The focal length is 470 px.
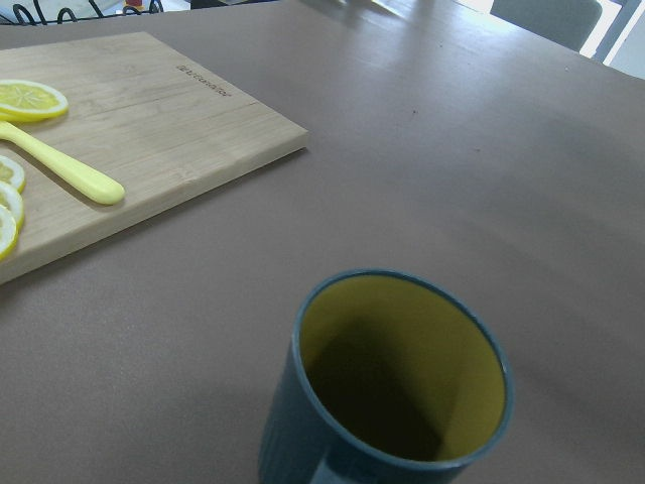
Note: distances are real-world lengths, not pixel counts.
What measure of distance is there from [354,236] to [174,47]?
1.128 feet

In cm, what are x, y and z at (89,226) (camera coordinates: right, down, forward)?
(-14.0, -1.1, 28.0)

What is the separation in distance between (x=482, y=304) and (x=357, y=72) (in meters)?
0.407

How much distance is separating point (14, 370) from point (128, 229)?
0.113m

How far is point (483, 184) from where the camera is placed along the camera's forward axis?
0.481 meters

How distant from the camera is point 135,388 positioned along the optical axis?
229mm

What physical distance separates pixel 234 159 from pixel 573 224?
336mm

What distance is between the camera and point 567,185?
530 mm

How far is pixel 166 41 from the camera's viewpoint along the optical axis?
54.6cm

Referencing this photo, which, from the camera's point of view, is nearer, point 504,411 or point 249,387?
point 504,411

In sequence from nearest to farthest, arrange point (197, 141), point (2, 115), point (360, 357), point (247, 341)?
point (360, 357), point (247, 341), point (2, 115), point (197, 141)

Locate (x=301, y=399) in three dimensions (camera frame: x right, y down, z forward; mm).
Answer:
(-7, 49, 149)

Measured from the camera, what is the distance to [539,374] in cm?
30.3

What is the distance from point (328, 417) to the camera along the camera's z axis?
0.465ft

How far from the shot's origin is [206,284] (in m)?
0.289

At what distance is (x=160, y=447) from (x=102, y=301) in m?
0.092

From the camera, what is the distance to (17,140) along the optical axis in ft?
1.017

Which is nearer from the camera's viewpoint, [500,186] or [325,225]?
[325,225]

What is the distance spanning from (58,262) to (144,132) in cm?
13.7

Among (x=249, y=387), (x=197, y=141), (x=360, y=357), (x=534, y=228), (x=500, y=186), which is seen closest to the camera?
(x=360, y=357)

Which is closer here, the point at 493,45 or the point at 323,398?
the point at 323,398

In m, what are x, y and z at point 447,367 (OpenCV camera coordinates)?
(0.053, 0.052, 0.200)

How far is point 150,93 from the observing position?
1.363 feet
